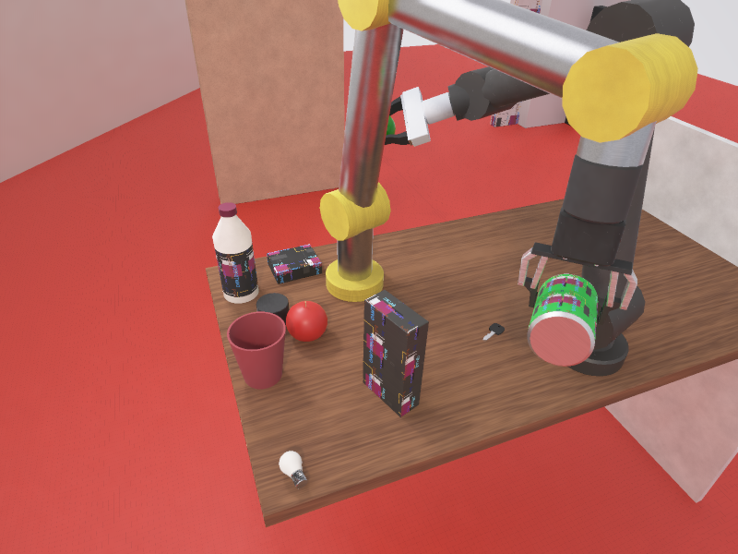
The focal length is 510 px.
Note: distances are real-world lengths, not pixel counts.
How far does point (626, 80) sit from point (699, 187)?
2.793ft

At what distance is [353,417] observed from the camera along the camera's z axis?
75.7 cm

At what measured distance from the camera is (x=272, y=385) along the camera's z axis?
31.57 inches

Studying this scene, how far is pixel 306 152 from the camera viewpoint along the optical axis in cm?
253.6

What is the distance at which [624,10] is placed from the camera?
0.590 metres

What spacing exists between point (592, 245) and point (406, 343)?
25.7 cm

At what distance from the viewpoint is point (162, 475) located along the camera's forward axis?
1.357 metres

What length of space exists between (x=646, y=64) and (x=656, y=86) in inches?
0.86

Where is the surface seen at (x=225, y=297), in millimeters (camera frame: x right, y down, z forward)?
(-273, 40, 970)

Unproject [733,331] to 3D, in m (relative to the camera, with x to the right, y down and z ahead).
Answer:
(0.664, 0.100, 0.928)

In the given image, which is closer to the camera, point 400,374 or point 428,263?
point 400,374

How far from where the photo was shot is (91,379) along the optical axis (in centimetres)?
162.1

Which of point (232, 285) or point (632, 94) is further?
point (232, 285)

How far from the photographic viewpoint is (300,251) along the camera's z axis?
1059 millimetres

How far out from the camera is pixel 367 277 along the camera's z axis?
0.979 m

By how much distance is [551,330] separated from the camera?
23.10 inches

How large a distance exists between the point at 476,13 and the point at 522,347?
545 mm

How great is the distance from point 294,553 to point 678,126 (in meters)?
1.328

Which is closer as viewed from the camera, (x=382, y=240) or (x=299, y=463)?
(x=299, y=463)

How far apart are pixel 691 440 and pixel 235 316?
3.869 ft

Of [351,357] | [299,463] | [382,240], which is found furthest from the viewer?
[382,240]

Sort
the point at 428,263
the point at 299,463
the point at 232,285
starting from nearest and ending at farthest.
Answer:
the point at 299,463
the point at 232,285
the point at 428,263

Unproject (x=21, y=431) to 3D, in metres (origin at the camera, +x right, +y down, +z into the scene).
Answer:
(-0.994, 0.442, 1.459)
